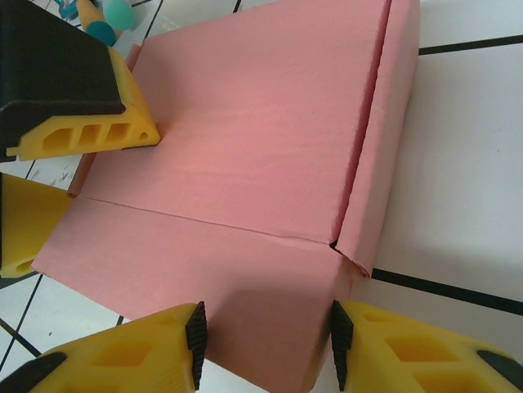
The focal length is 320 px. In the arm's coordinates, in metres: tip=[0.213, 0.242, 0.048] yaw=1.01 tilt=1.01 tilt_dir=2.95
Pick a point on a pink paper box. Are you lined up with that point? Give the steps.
Pink paper box: pixel (244, 138)
Spot straight below the gripper: (268, 319)
Error right in the image ≈ -0.006 m
Error up in the image ≈ 0.065 m
Image right, in the arm's axes = (cos(yaw), sin(yaw)) = (cos(1.01), sin(1.01)) = (0.532, 0.847)
Image up, in the arm's axes = (-sin(yaw), cos(yaw)) = (-0.847, 0.532)
Move = error right × image right + error up × image up = -0.006 × (0.532, 0.847) + 0.065 × (-0.847, 0.532) = (-0.058, 0.029) m
Goal = tip + move = (0.213, 0.242) + (-0.058, 0.029) = (0.155, 0.271) m
Length of the move = √((-0.058)² + 0.029²) = 0.065 m
Lined up (within 0.02 m)? 0.065 ≥ 0.02, so no
